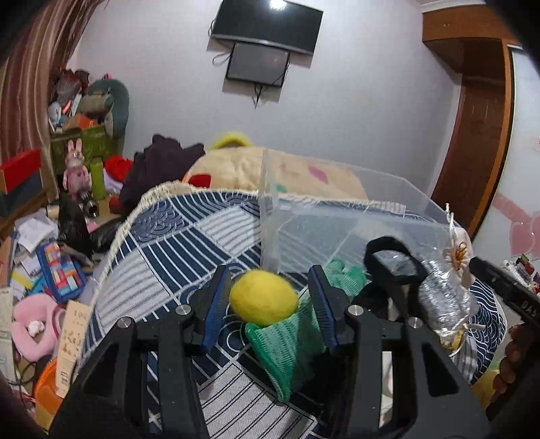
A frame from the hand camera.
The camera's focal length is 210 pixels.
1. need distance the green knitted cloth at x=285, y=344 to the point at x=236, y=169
Around 0.619m.
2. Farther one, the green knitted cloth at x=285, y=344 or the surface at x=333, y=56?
The surface at x=333, y=56.
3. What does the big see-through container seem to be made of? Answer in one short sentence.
It seems to be made of clear plastic.
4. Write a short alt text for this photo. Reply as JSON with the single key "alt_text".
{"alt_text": "A robot gripper's view of a bed with striped bedding, holding assorted objects, in a cluttered bedroom"}
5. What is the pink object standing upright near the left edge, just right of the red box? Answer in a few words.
A pink toy rabbit
